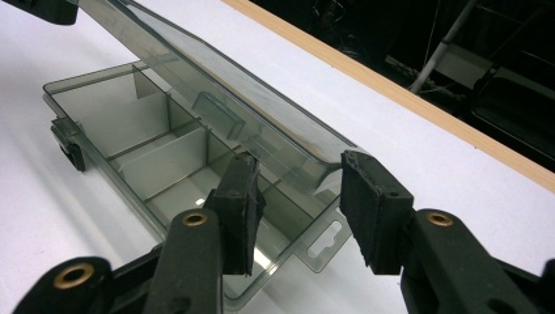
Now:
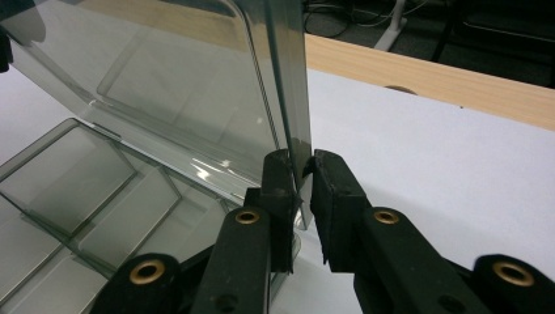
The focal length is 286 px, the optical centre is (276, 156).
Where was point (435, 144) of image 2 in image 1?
[452, 164]
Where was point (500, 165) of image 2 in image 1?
[497, 192]
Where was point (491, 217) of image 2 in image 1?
[485, 221]
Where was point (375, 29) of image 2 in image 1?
hidden
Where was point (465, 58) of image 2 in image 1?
hidden
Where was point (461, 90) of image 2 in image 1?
[473, 143]
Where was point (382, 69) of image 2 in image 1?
[416, 109]
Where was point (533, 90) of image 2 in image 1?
[526, 160]
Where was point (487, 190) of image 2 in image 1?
[485, 204]
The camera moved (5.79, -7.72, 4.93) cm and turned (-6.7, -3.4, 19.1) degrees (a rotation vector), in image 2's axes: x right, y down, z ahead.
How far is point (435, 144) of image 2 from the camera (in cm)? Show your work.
Same point in image 1: (452, 164)
Lens distortion: small
Without the rotation = (452, 164) rotated by (6.7, 3.4, -19.1) degrees = (466, 66)
Disparity in y = 66 − 144 = -78 px
Pixels from centre = 66 − 156 = -90 px
Depth = (focal length × move down − pixels from centre × move ahead) / disparity = (286 × (-7.72) − (-90) × 4.93) / (-78) = (-2207.92 − (-443.7)) / (-78) = -1764.22 / (-78) = 22.6 cm
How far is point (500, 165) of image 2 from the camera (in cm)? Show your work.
Same point in image 1: (497, 192)
Lens distortion: small
Without the rotation = (497, 192) rotated by (6.7, 3.4, -19.1) degrees = (521, 79)
Disparity in y = 79 − 165 = -86 px
Pixels from centre = 79 − 156 = -77 px
Depth = (focal length × move down − pixels from centre × move ahead) / disparity = (286 × (-7.72) − (-77) × 4.93) / (-86) = (-2207.92 − (-379.61)) / (-86) = -1828.31 / (-86) = 21.3 cm
